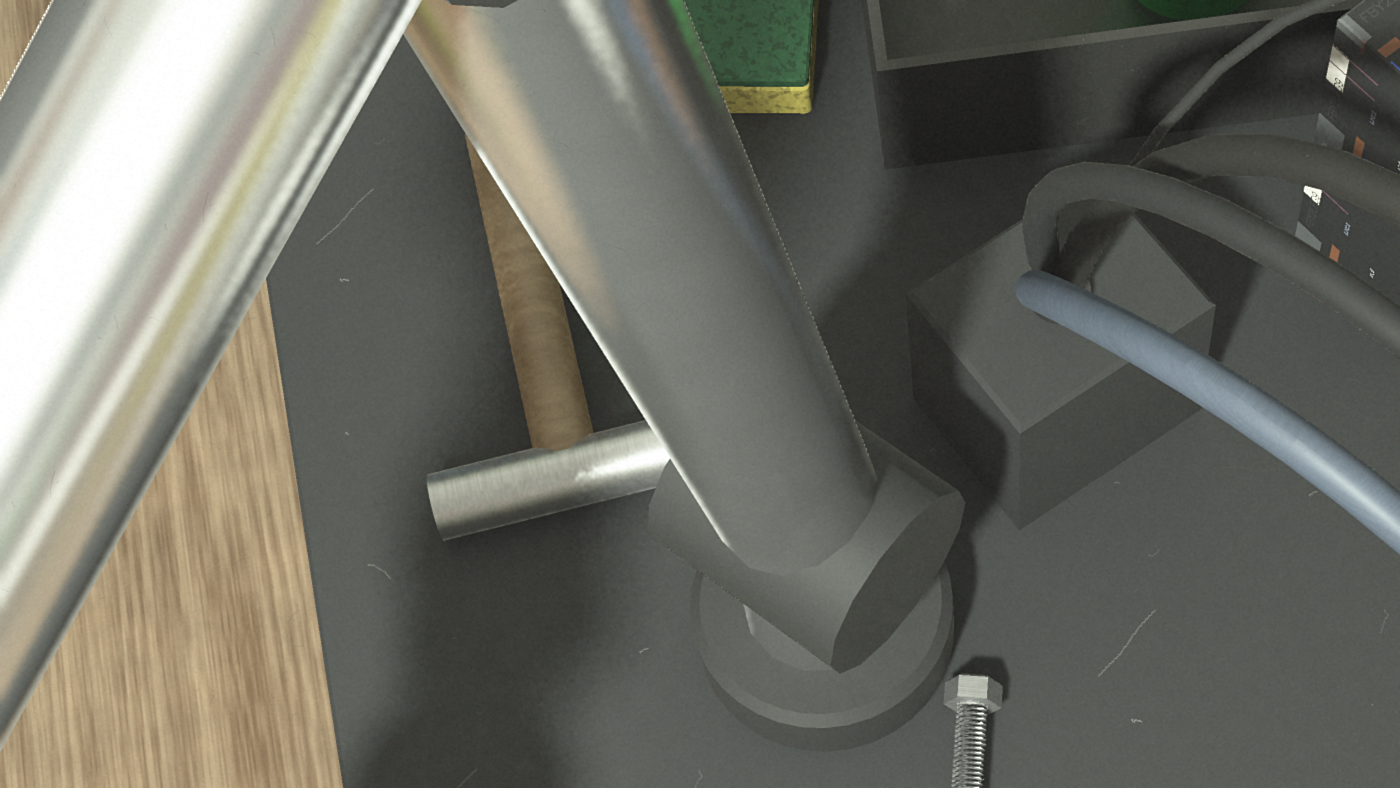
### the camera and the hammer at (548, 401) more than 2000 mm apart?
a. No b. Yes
a

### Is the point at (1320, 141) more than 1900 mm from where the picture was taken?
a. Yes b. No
b

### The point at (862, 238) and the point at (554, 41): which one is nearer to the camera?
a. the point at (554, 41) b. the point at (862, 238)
a

